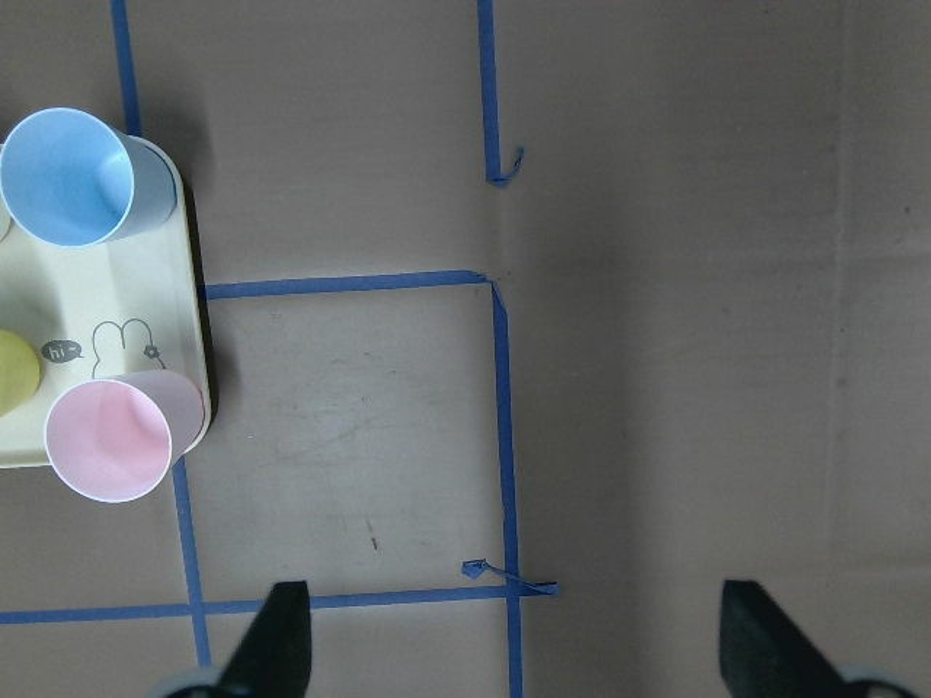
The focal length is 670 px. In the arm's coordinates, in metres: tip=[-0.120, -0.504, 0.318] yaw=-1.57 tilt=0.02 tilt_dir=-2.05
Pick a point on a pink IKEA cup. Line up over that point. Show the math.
Pink IKEA cup: at (118, 432)
Spot straight below the gripper: (482, 376)
Error right in the picture ≈ -0.252 m
Error up in the picture ≈ -0.030 m
Picture right, in the arm's axes = (cos(yaw), sin(yaw)) = (cos(-1.57), sin(-1.57)) = (0.001, -1.000)
Picture up, in the arm's axes = (-sin(yaw), cos(yaw)) = (1.000, 0.001)
Move = error right × picture right + error up × picture up = -0.252 × (0.001, -1.000) + (-0.030) × (1.000, 0.001) = (-0.030, 0.252) m
New position = tip + move = (-0.120, -0.504) + (-0.030, 0.252) = (-0.150, -0.252) m
Length of the move = √((-0.030)² + 0.252²) = 0.254 m
Lined up already (within 0.02 m)? 0.254 ≥ 0.02, so no
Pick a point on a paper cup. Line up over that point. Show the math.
Paper cup: at (82, 185)
Spot straight below the gripper: (482, 376)
Error right in the picture ≈ -0.262 m
Error up in the picture ≈ 0.137 m
Picture right, in the arm's axes = (cos(yaw), sin(yaw)) = (cos(-1.57), sin(-1.57)) = (0.001, -1.000)
Picture up, in the arm's axes = (-sin(yaw), cos(yaw)) = (1.000, 0.001)
Move = error right × picture right + error up × picture up = -0.262 × (0.001, -1.000) + 0.137 × (1.000, 0.001) = (0.137, 0.262) m
New position = tip + move = (-0.120, -0.504) + (0.137, 0.262) = (0.017, -0.242) m
Length of the move = √(0.137² + 0.262²) = 0.296 m
Lined up already (within 0.02 m)? 0.296 ≥ 0.02, so no
